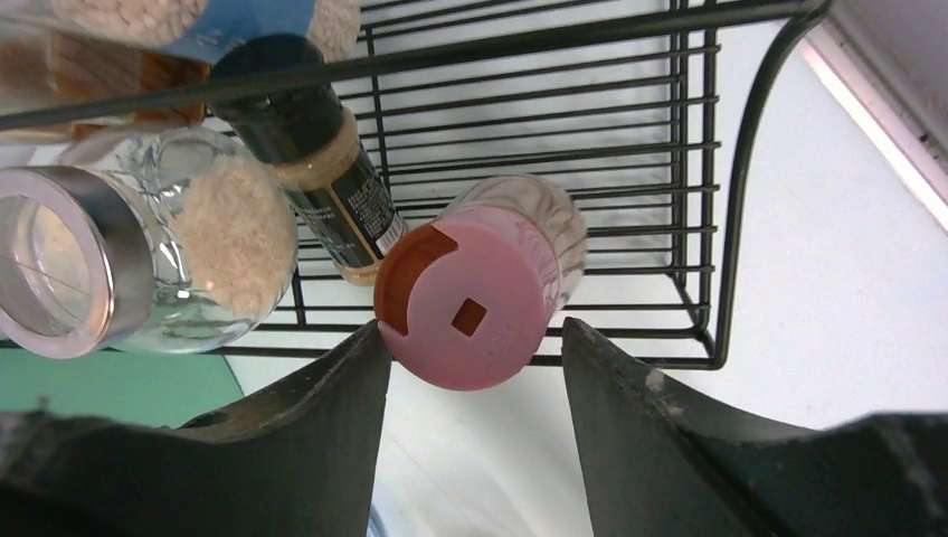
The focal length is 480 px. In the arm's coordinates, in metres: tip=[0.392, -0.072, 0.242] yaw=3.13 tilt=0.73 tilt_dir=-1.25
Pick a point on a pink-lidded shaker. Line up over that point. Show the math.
Pink-lidded shaker: at (470, 308)
Where the gripper would land: (476, 325)
Error right in the image ≈ 0.006 m
Error up in the image ≈ 0.013 m
Image right, in the arm's axes = (cos(yaw), sin(yaw)) = (cos(3.13), sin(3.13)) = (-1.000, 0.012)
Image up, in the arm's axes = (-sin(yaw), cos(yaw)) = (-0.012, -1.000)
Move = error right · image right + error up · image up = 0.006 · (-1.000, 0.012) + 0.013 · (-0.012, -1.000) = (-0.006, -0.013) m
Target = tip + move = (0.392, -0.072) + (-0.006, -0.013) = (0.386, -0.085) m
Distance to move = √((-0.006)² + (-0.013)²) = 0.014 m
Lined up before moving (within 0.02 m)? 0.014 < 0.02, so yes
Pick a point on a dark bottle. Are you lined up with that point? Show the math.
Dark bottle: at (324, 179)
Where the gripper would land: (476, 325)
Error right in the image ≈ -0.065 m
Error up in the image ≈ 0.044 m
Image right, in the arm's axes = (cos(yaw), sin(yaw)) = (cos(3.13), sin(3.13)) = (-1.000, 0.012)
Image up, in the arm's axes = (-sin(yaw), cos(yaw)) = (-0.012, -1.000)
Move = error right · image right + error up · image up = -0.065 · (-1.000, 0.012) + 0.044 · (-0.012, -1.000) = (0.064, -0.045) m
Target = tip + move = (0.392, -0.072) + (0.064, -0.045) = (0.456, -0.117) m
Distance to move = √(0.064² + (-0.045)²) = 0.078 m
Lined up (within 0.02 m)? 0.078 ≥ 0.02, so no
